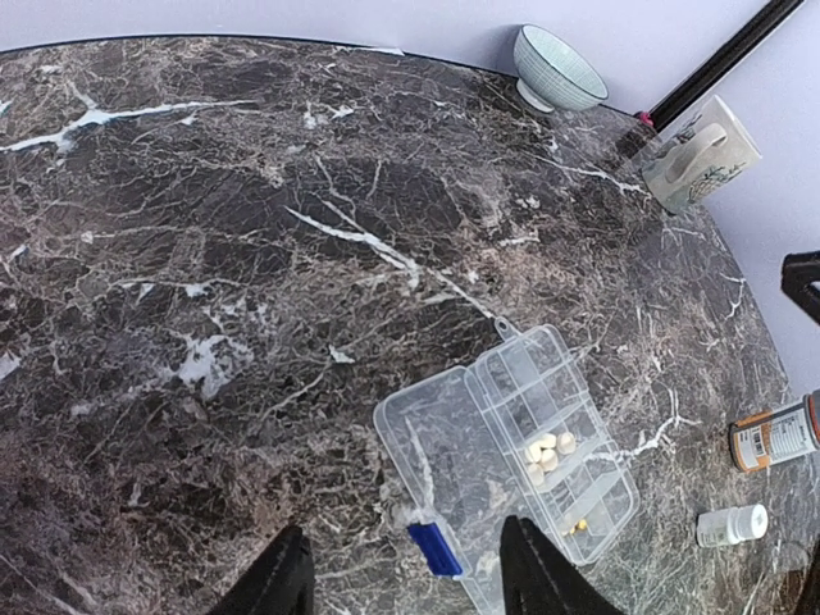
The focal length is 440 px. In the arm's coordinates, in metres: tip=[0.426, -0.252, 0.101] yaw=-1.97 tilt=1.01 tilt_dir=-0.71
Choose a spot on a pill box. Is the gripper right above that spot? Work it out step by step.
Pill box: pixel (456, 432)
Spot straight below the gripper: (315, 539)
Gap right in the image ≈ 0.068 m
Gap up in the image ≈ 0.053 m
Image right, in the arm's axes = (cos(yaw), sin(yaw)) = (cos(-1.97), sin(-1.97)) = (-0.389, -0.921)
Image up, in the arm's axes = (-sin(yaw), cos(yaw)) = (0.921, -0.389)
Move = gap right × image right + gap up × image up = 0.068 × (-0.389, -0.921) + 0.053 × (0.921, -0.389) = (0.022, -0.083) m
Goal = tip + move = (0.426, -0.252) + (0.022, -0.083) = (0.448, -0.335) m
Length of the move = √(0.022² + (-0.083)²) = 0.086 m
Lined up (within 0.02 m)? 0.086 ≥ 0.02, so no
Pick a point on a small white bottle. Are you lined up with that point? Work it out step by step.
Small white bottle: pixel (730, 525)
Spot straight below the gripper: (315, 539)
Gap right in the image ≈ 0.286 m
Gap up in the image ≈ -0.024 m (measured in the arm's xy plane; from this camera angle, the point appears above the landing spot)
Image right, in the arm's axes = (cos(yaw), sin(yaw)) = (cos(-1.97), sin(-1.97)) = (-0.389, -0.921)
Image up, in the arm's axes = (-sin(yaw), cos(yaw)) = (0.921, -0.389)
Move = gap right × image right + gap up × image up = 0.286 × (-0.389, -0.921) + (-0.024) × (0.921, -0.389) = (-0.133, -0.254) m
Goal = tip + move = (0.426, -0.252) + (-0.133, -0.254) = (0.293, -0.506) m
Length of the move = √((-0.133)² + (-0.254)²) = 0.287 m
Lined up (within 0.02 m)? 0.287 ≥ 0.02, so no
